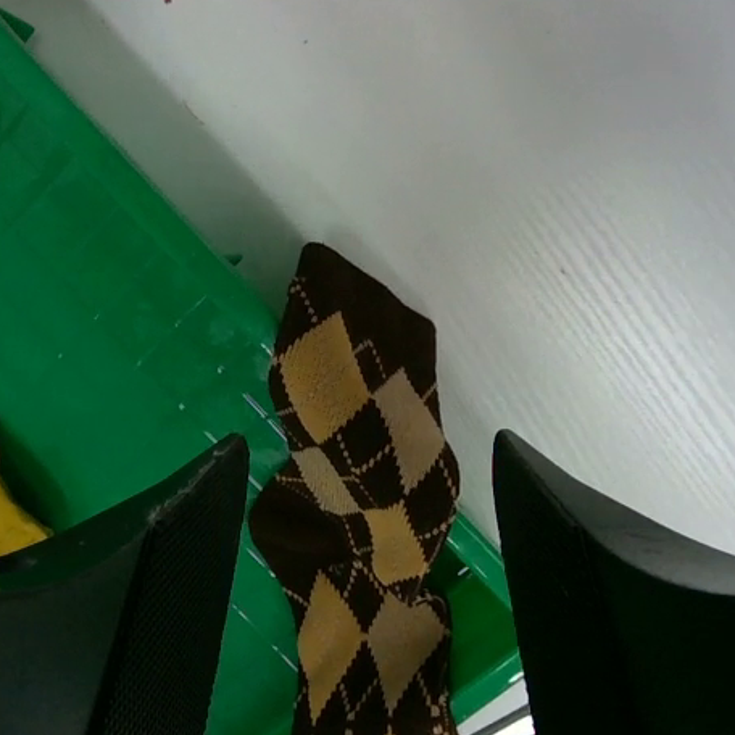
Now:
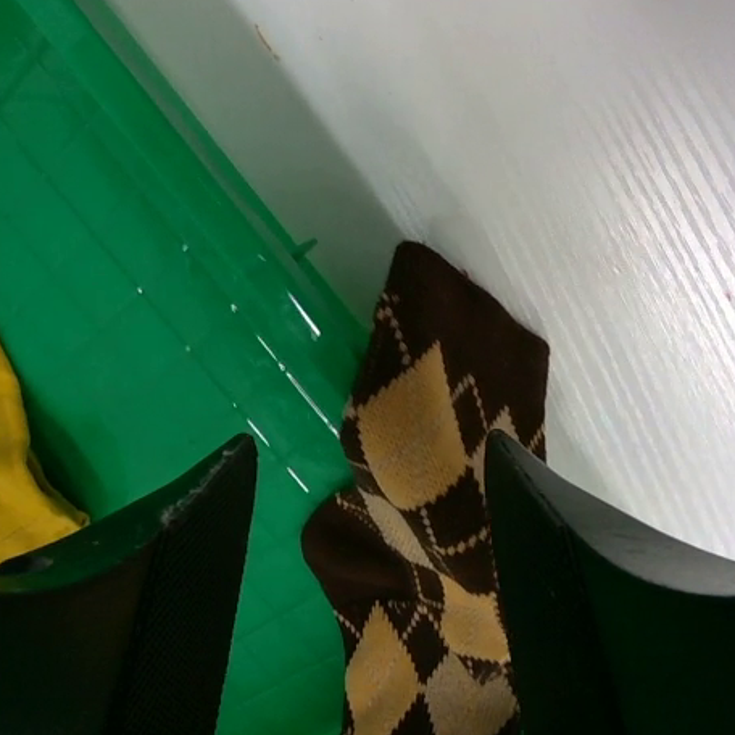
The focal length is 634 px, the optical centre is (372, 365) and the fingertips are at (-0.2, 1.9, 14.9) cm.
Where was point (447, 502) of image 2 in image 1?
[356, 423]
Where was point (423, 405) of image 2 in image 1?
[330, 352]
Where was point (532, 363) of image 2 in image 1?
[421, 337]
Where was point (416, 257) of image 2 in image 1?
[318, 251]
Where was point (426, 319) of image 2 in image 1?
[329, 295]
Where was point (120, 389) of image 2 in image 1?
[80, 406]
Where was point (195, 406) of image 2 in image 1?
[148, 415]
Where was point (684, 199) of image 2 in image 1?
[518, 202]
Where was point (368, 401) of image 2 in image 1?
[287, 350]
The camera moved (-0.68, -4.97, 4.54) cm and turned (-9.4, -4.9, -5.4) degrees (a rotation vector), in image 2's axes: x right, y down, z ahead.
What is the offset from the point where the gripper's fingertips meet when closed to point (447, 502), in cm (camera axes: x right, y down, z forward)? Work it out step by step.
Same point in image 1: (356, 423)
Lens distortion: small
With the camera's turn undone = (356, 423) rotated by (9.4, 4.9, 5.4) degrees = (410, 320)
Shift in y = 320 - 502 = -182 px
Pixels from centre = 320 - 365 = -45 px
Depth = (focal length * move down - pixels from centre * move ahead) / shift = (634 * (-4.97) - (-45) * 4.54) / (-182) = (-3150.98 - (-204.3)) / (-182) = -2946.68 / (-182) = 16.2 cm
Right of the camera = (x - centre x) * depth / focal length = (447 - 372) * 16.2 / 634 = 1.9 cm
Down from the camera = (y - centre y) * depth / focal length = (502 - 365) * 16.2 / 634 = 3.5 cm
Offset = (right, down, depth) - fingertips = (1.9, 3.5, 16.2) - (-0.2, 1.9, 14.9) = (2.1, 1.6, 1.3) cm
Between the fingers? no
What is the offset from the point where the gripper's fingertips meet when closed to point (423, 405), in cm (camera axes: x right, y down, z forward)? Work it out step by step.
Same point in image 1: (330, 352)
Lens distortion: small
With the camera's turn undone = (330, 352) rotated by (9.4, 4.9, 5.4) degrees = (390, 245)
Shift in y = 245 - 405 = -160 px
Pixels from centre = 245 - 365 = -120 px
Depth = (focal length * move down - pixels from centre * move ahead) / shift = (634 * (-4.97) - (-120) * 4.54) / (-160) = (-3150.98 - (-544.8)) / (-160) = -2606.18 / (-160) = 16.3 cm
Right of the camera = (x - centre x) * depth / focal length = (423 - 372) * 16.3 / 634 = 1.3 cm
Down from the camera = (y - centre y) * depth / focal length = (405 - 365) * 16.3 / 634 = 1.0 cm
Offset = (right, down, depth) - fingertips = (1.3, 1.0, 16.3) - (-0.2, 1.9, 14.9) = (1.5, -0.9, 1.4) cm
Between the fingers? maybe
